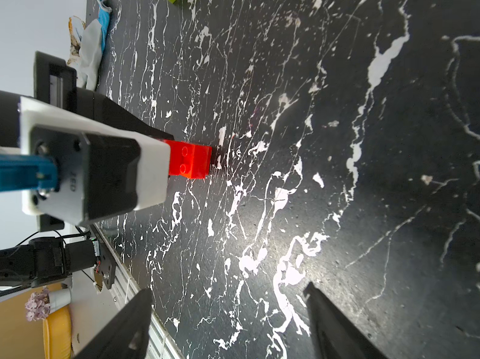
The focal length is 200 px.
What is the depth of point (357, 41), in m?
0.139
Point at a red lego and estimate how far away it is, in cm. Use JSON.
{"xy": [190, 156], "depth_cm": 19.9}
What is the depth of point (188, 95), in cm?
26.2
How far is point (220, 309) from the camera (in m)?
0.232
